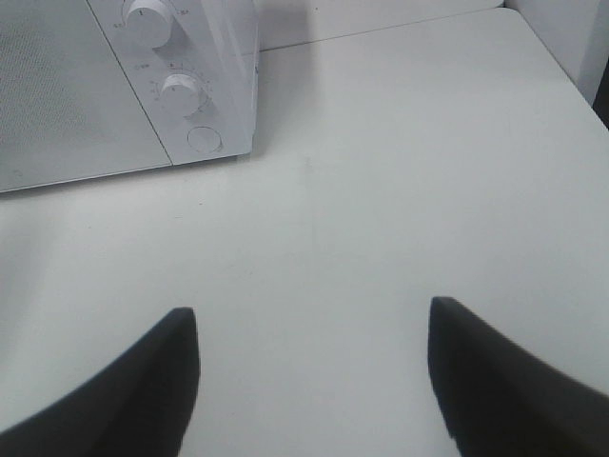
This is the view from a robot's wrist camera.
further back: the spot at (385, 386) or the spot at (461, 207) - the spot at (461, 207)
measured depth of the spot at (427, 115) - 54 cm
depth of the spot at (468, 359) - 10 cm
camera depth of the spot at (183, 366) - 11 cm
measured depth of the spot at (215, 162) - 54 cm
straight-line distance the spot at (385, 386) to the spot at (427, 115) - 32 cm
